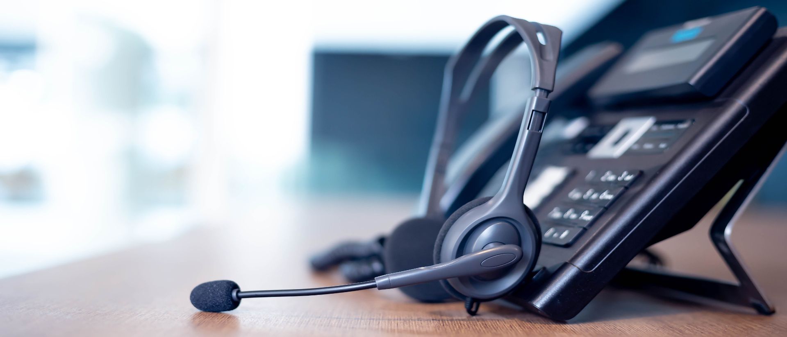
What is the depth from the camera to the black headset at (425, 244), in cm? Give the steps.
Opposite edges: (218, 312), (537, 23)
Real size across the line of sight ≈ 28.8 cm
Size in the image = √((537 − 218)² + (312 − 23)²) = 430 px
Focal length ≈ 520 px
Depth = focal length × real size / size in the image = 520 × 28.8 / 430 = 34.8 cm
